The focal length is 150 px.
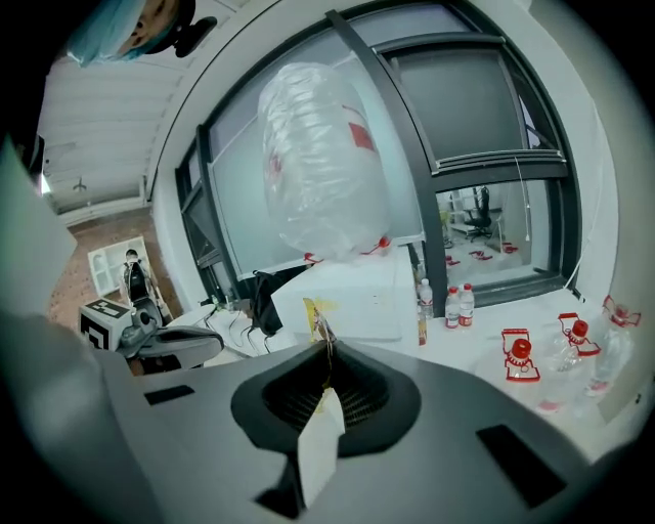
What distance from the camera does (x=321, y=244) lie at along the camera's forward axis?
0.290m

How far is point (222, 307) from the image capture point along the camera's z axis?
2.094 m

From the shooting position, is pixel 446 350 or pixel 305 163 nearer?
pixel 305 163

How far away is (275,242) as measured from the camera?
128.1 cm

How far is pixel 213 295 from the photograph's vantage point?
2201 mm

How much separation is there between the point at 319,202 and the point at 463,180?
2.692 feet

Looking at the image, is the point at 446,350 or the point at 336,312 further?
the point at 446,350

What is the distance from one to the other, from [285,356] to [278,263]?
1328mm

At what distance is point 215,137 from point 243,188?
3.476 feet

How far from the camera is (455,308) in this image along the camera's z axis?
628mm

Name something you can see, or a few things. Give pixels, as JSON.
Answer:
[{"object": "packet", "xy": [314, 319]}]

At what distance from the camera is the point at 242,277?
1.680 meters

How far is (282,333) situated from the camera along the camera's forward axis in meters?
1.157

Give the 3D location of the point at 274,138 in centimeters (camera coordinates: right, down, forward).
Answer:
(-11.6, -26.6, 26.7)

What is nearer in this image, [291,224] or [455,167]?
[291,224]

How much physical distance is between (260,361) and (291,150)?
0.327m

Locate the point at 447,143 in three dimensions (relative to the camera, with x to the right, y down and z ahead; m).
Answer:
(0.634, -0.635, 0.575)

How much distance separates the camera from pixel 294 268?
1.308 metres
